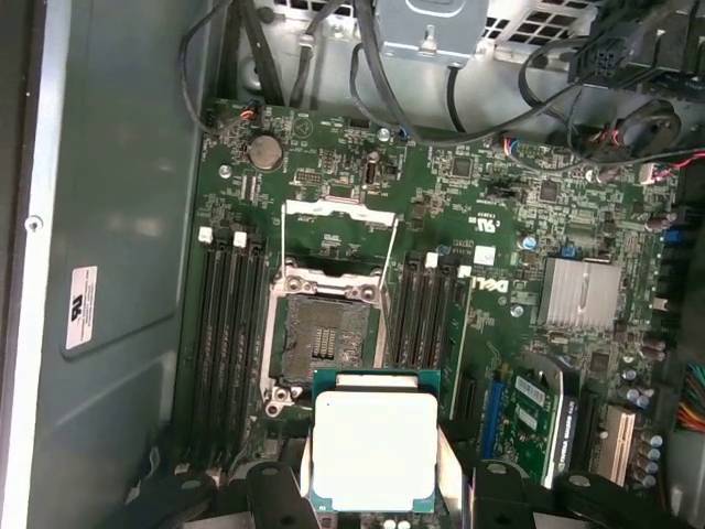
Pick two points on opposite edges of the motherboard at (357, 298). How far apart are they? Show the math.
Actual span ~ 30.6 cm
Opposite edges: (186, 283), (650, 325)
Span in the image = sqrt((650 - 186)**2 + (325 - 283)**2) = 466 px
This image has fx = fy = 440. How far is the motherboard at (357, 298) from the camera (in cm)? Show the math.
Distance = focal length * actual span / span in the image = 440 * 30.6 / 466 = 28.9 cm
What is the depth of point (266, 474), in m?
0.10
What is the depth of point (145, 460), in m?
0.26
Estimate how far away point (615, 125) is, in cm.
26.3
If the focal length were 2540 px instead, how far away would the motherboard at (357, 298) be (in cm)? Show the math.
Distance = focal length * actual span / span in the image = 2540 * 30.6 / 466 = 166.8 cm
